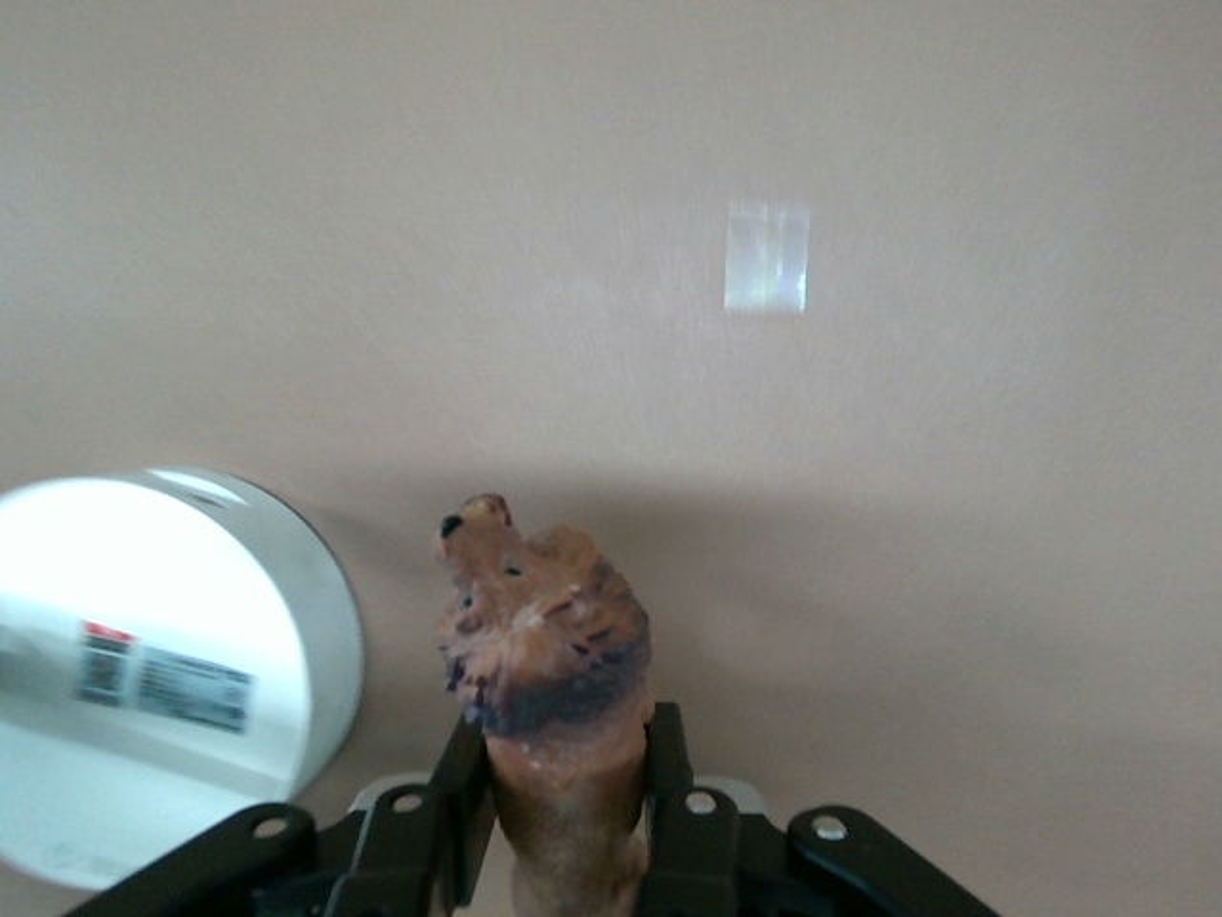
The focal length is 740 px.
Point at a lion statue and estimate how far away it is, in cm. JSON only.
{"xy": [547, 660], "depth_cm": 12.2}
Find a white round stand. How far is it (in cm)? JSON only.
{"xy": [153, 669], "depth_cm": 21.1}
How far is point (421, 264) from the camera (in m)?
0.22
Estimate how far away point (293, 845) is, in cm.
10.6
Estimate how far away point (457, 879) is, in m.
0.12
